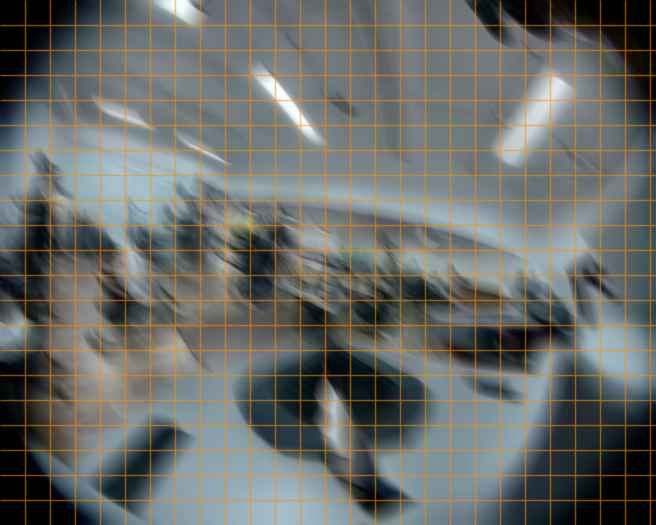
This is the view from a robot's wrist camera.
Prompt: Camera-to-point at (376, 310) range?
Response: Depth: 2.20 m.

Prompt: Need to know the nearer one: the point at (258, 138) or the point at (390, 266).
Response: The closer one is the point at (390, 266).

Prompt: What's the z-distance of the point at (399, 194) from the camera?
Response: Somewhere near 2.62 m.

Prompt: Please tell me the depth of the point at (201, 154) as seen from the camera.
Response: The camera is 3.24 m from the point at (201, 154).

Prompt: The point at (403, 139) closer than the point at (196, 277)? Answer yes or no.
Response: yes

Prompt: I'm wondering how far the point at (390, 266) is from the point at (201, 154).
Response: About 5.93 m.

